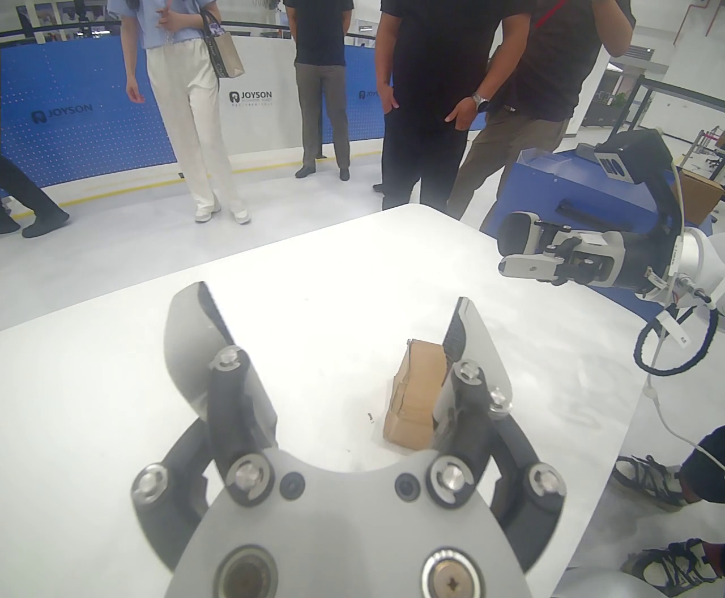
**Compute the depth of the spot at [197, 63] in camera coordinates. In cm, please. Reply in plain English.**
The spot at [197, 63] is at a depth of 130.8 centimeters.

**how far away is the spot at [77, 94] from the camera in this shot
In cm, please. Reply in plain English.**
The distance from the camera to the spot at [77, 94] is 176.6 centimeters.

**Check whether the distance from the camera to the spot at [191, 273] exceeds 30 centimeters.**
yes

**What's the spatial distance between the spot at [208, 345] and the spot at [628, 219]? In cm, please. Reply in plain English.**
In the real scene, the spot at [208, 345] and the spot at [628, 219] are separated by 71.4 centimeters, point to point.

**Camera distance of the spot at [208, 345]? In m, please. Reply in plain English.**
The camera sees the spot at [208, 345] at a depth of 0.093 meters.

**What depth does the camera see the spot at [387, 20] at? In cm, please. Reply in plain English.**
The spot at [387, 20] lies at roughly 92.2 centimeters from the camera.

